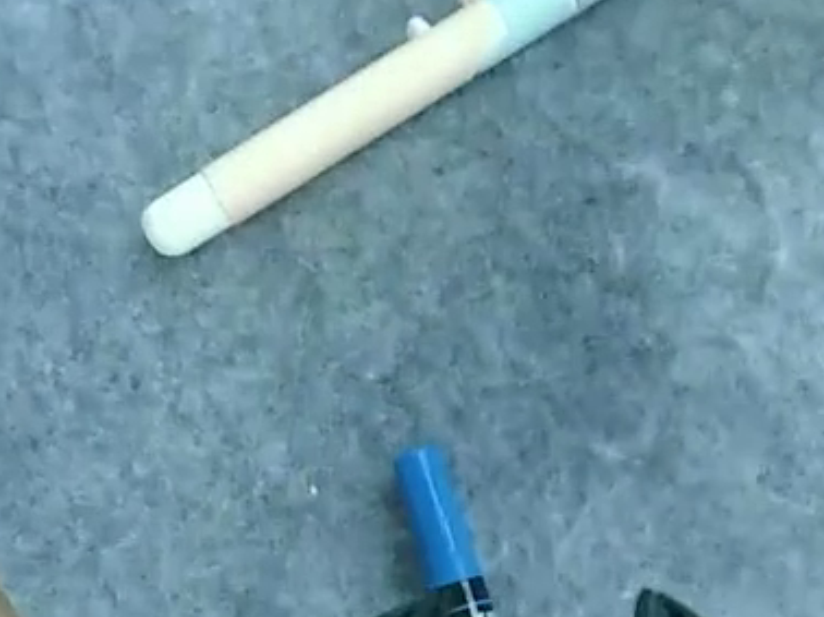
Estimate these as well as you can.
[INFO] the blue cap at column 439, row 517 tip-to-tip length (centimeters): 2.5
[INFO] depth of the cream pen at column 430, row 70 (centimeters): 18.9
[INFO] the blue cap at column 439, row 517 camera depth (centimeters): 17.4
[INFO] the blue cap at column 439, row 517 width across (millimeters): 10
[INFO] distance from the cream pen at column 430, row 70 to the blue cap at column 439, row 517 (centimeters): 8.6
